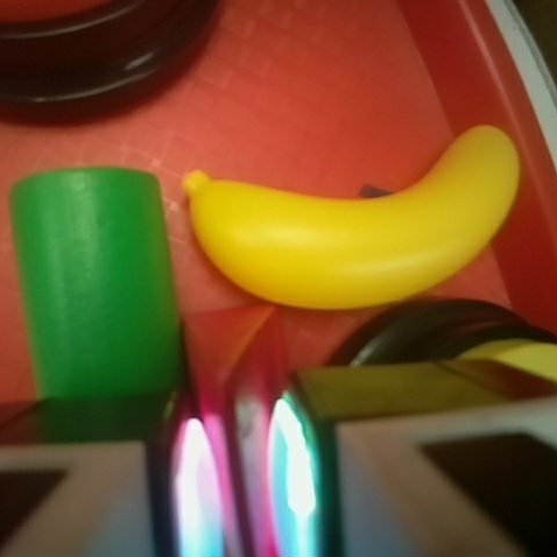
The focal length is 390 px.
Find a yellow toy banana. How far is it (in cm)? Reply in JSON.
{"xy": [353, 240], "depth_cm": 8.5}
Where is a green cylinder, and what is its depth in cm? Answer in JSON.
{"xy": [96, 281], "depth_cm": 6.9}
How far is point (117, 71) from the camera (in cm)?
8.3
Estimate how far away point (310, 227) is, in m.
0.085
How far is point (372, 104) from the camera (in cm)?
10.9
